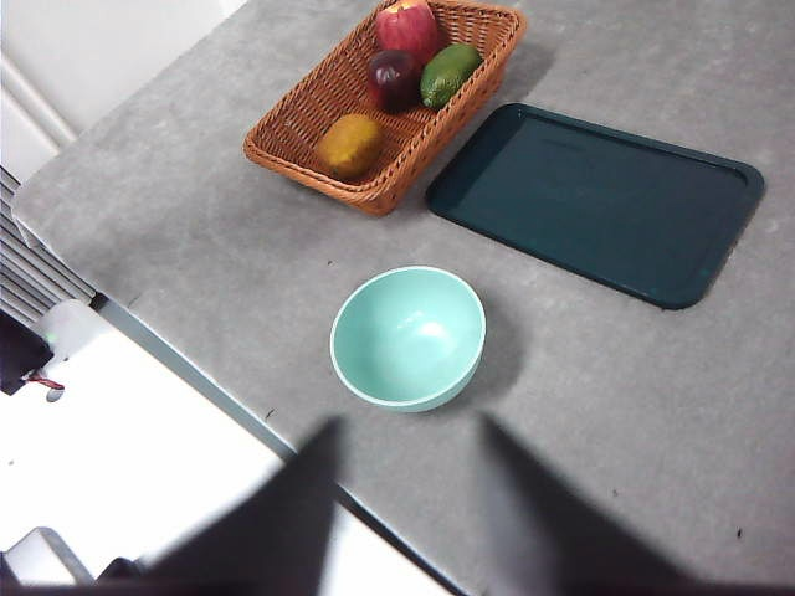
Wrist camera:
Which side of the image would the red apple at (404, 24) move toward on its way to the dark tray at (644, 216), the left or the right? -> right
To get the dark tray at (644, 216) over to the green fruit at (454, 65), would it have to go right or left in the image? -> left
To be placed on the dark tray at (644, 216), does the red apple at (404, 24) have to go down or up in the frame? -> down
